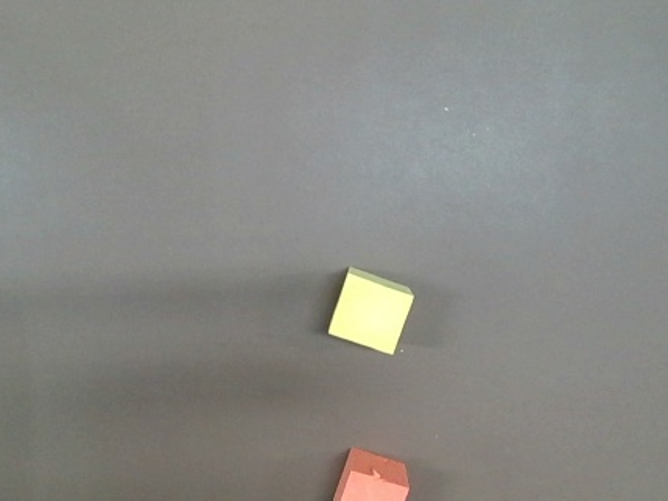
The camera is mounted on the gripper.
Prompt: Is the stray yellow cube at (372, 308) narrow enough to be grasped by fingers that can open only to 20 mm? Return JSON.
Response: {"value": false}

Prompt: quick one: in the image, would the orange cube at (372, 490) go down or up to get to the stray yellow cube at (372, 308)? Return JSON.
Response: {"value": "up"}

